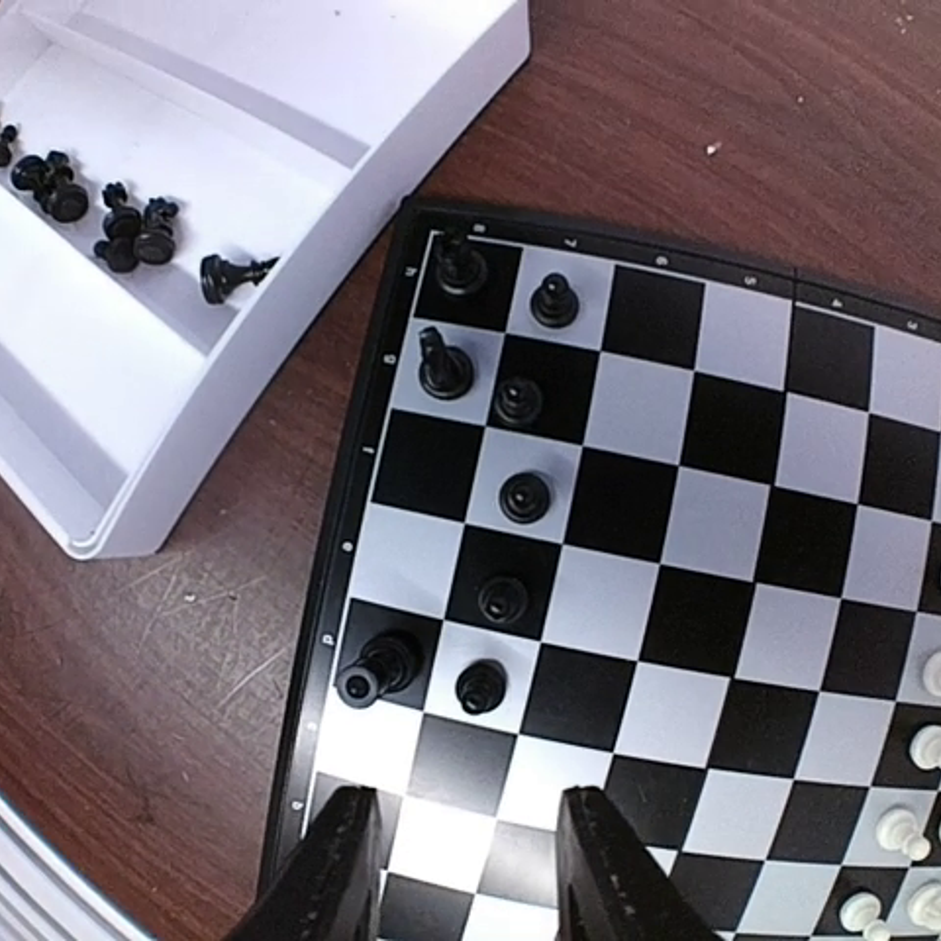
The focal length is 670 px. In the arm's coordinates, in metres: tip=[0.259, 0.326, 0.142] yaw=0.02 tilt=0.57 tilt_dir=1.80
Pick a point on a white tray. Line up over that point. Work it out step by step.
White tray: at (275, 77)
Spot straight below the gripper: (514, 689)
Offset right in the image ≈ -0.095 m
Offset up in the image ≈ 0.249 m
Image right, in the arm's axes = (cos(yaw), sin(yaw)) = (cos(0.02), sin(0.02)) = (1.000, 0.020)
Image up, in the arm's axes = (-sin(yaw), cos(yaw)) = (-0.020, 1.000)
Move = offset right × image right + offset up × image up = -0.095 × (1.000, 0.020) + 0.249 × (-0.020, 1.000) = (-0.100, 0.247) m
Goal = tip + move = (0.259, 0.326) + (-0.100, 0.247) = (0.159, 0.573) m
Distance to move = √((-0.100)² + 0.247²) = 0.266 m
Already lined up (within 0.02 m)? 0.266 ≥ 0.02, so no
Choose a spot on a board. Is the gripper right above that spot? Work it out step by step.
Board: at (753, 442)
Spot straight below the gripper: (514, 689)
Offset right in the image ≈ 0.080 m
Offset up in the image ≈ 0.075 m
Image right, in the arm's axes = (cos(yaw), sin(yaw)) = (cos(0.02), sin(0.02)) = (1.000, 0.020)
Image up, in the arm's axes = (-sin(yaw), cos(yaw)) = (-0.020, 1.000)
Move = offset right × image right + offset up × image up = 0.080 × (1.000, 0.020) + 0.075 × (-0.020, 1.000) = (0.079, 0.077) m
Goal = tip + move = (0.259, 0.326) + (0.079, 0.077) = (0.338, 0.403) m
Distance to move = √(0.079² + 0.077²) = 0.110 m
Lined up (within 0.02 m)? 0.110 ≥ 0.02, so no
